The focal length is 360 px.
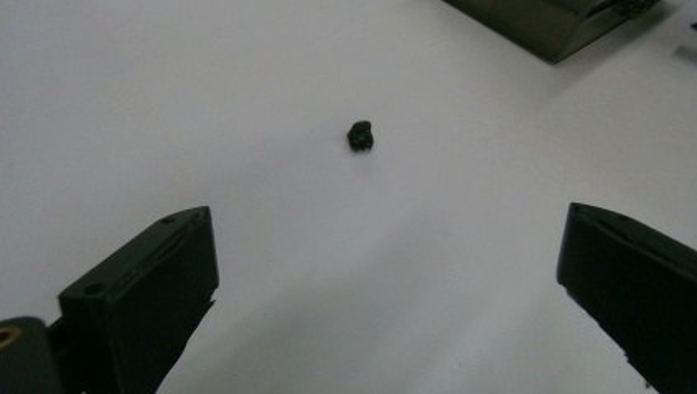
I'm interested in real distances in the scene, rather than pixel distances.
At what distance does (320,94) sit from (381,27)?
0.307 ft

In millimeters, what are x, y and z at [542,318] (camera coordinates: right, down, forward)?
(78, 49, 142)

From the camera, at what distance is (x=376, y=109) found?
207mm

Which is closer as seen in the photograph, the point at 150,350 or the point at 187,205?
the point at 150,350

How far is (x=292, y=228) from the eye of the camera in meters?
0.15

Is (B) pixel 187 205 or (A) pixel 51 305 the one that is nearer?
(A) pixel 51 305

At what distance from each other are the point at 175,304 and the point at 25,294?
99mm

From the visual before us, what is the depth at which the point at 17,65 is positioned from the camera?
0.20 m

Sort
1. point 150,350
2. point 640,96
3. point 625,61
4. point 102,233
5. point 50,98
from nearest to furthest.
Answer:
1. point 150,350
2. point 102,233
3. point 50,98
4. point 640,96
5. point 625,61

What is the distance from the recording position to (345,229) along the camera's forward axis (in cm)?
15.7

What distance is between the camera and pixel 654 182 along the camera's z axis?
0.648 ft

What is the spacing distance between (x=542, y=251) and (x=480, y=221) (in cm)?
3.0

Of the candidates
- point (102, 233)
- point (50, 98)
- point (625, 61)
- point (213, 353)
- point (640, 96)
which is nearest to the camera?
point (213, 353)

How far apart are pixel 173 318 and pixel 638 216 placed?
21.4 centimetres

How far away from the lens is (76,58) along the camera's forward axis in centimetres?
20.4

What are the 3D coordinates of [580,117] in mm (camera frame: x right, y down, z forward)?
(148, -50, 225)

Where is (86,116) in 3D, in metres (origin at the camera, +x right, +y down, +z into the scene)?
(-0.131, -0.041, 0.178)

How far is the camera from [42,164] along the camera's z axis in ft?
0.52

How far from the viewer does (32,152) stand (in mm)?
162

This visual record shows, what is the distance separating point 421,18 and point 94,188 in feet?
0.81

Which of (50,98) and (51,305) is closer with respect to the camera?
(51,305)

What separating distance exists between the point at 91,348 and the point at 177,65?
0.641ft

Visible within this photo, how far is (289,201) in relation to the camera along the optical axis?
0.16m
